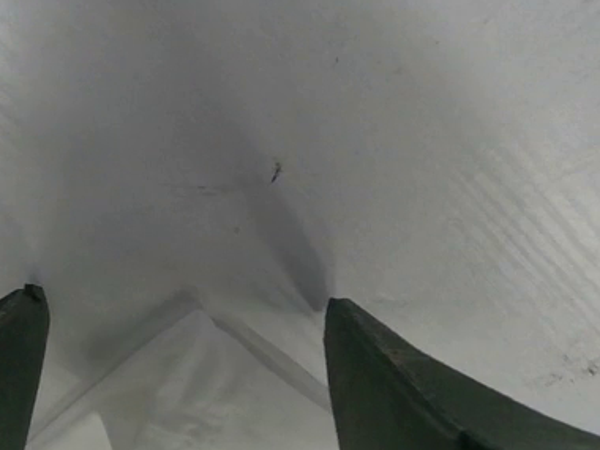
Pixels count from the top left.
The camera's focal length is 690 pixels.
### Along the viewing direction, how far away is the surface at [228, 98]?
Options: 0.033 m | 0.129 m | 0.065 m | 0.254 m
0.129 m

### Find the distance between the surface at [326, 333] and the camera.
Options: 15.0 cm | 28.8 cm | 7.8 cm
15.0 cm

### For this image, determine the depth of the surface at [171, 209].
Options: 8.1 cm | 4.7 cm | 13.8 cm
13.8 cm

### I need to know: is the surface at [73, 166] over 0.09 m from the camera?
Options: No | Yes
Yes

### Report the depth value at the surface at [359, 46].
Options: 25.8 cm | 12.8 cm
12.8 cm

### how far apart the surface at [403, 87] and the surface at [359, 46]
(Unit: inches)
0.5 in

